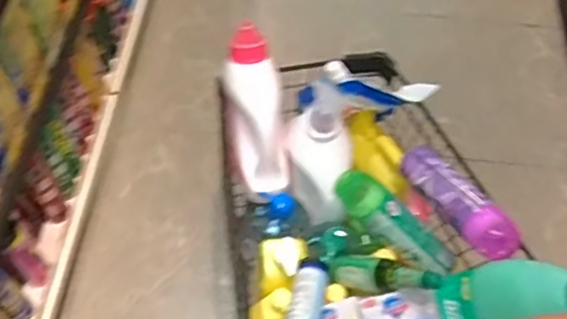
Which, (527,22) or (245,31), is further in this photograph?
(527,22)

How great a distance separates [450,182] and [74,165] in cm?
101.6

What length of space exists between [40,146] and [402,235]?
84.9 centimetres

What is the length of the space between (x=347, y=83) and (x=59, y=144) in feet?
2.668

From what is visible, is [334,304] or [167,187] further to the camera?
[167,187]

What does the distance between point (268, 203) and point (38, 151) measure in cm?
62.1

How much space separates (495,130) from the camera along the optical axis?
1.860 metres

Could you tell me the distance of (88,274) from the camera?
5.075 feet

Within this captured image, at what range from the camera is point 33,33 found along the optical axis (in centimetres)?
119.4

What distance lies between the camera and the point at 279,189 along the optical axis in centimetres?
94.2

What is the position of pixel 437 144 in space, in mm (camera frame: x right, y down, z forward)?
(256, -25, 966)

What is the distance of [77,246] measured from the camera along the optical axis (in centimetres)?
153.0

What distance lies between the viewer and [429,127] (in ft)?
3.160

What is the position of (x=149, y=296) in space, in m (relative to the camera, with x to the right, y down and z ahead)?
(-0.355, 0.361, 1.542)

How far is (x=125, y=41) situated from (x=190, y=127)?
357 mm

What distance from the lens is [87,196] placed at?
1581 millimetres

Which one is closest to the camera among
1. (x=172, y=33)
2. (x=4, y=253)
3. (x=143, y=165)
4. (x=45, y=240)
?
(x=4, y=253)

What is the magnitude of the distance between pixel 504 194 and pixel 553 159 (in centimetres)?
23.9

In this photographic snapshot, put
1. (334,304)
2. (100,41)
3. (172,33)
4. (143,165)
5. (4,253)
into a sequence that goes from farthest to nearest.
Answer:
1. (172,33)
2. (143,165)
3. (100,41)
4. (4,253)
5. (334,304)

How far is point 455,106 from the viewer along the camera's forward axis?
6.122ft

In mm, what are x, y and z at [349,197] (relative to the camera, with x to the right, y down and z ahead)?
(94, 54, 834)

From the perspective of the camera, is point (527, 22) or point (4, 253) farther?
point (527, 22)

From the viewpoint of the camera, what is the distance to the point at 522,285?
655 millimetres
